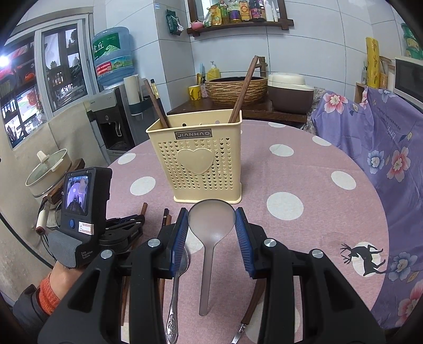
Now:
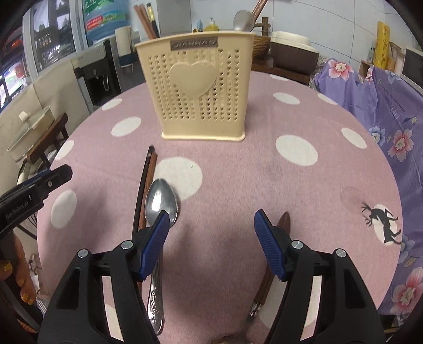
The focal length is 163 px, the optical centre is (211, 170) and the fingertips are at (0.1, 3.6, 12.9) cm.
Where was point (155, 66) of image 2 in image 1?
[164, 150]
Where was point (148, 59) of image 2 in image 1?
[159, 144]
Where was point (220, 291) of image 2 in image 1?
[218, 315]
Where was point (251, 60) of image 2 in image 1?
[239, 143]
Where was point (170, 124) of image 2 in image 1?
[180, 191]
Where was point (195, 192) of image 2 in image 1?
[201, 247]
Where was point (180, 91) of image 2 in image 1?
[186, 169]
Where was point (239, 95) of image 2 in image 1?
[232, 171]
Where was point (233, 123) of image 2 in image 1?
[230, 191]
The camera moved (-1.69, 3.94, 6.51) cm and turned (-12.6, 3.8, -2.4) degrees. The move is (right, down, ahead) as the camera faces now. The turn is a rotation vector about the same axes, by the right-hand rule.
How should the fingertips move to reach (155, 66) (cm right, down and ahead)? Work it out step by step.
Match in image 1: (164, 150)
Lens distortion: too large to triangulate
Estimated depth ~ 15.8 cm
Right of the camera ~ -6.8 cm
Down from the camera ~ -12.5 cm
From the fingertips = (right, down, depth) - fingertips = (-6.8, -12.5, 15.8) - (0.1, 3.6, 12.9) = (-6.9, -16.1, 2.9) cm
Between the fingers? no
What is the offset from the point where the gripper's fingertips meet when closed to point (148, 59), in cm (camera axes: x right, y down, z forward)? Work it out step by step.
Match in image 1: (159, 144)
Lens distortion: too large to triangulate
Estimated depth ~ 15.1 cm
Right of the camera ~ -7.5 cm
Down from the camera ~ -13.3 cm
From the fingertips = (right, down, depth) - fingertips = (-7.5, -13.3, 15.1) - (0.1, 3.6, 12.9) = (-7.6, -16.9, 2.2) cm
Between the fingers? no
